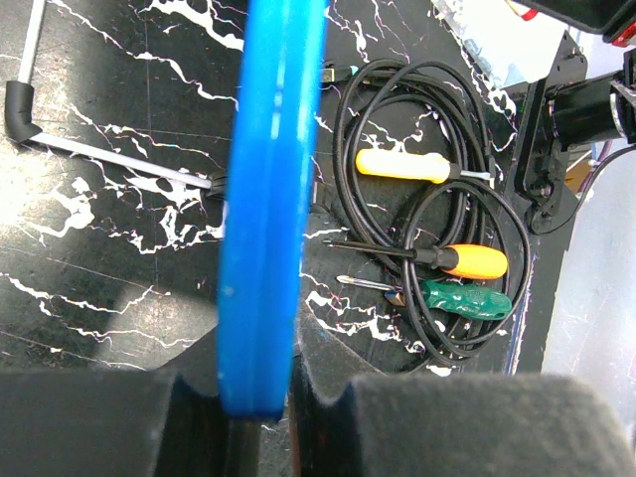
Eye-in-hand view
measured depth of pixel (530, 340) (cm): 43
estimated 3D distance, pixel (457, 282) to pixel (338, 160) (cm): 15
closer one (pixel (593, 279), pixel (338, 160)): pixel (338, 160)
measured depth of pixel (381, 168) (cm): 29
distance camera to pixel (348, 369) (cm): 8
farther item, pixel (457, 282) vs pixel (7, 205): pixel (457, 282)
